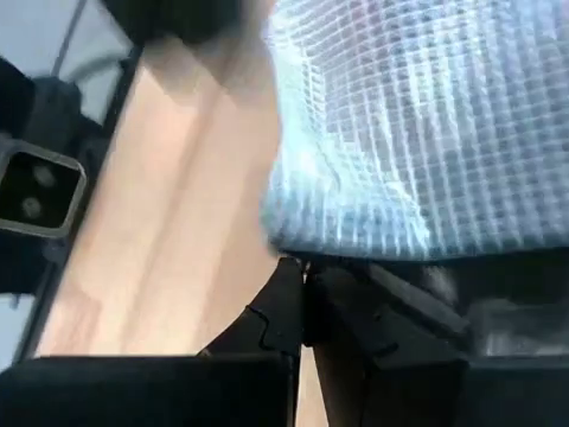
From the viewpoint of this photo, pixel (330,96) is 125 millimetres away.
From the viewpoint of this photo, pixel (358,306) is 75 millimetres away.
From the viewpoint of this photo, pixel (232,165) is 192 millimetres away.
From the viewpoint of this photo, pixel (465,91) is 111 millimetres away.
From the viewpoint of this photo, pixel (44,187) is 202 millimetres away.
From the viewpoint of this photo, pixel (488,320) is 109 millimetres away.
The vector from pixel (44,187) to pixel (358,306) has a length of 194 millimetres.
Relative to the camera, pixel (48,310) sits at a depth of 229 millimetres.
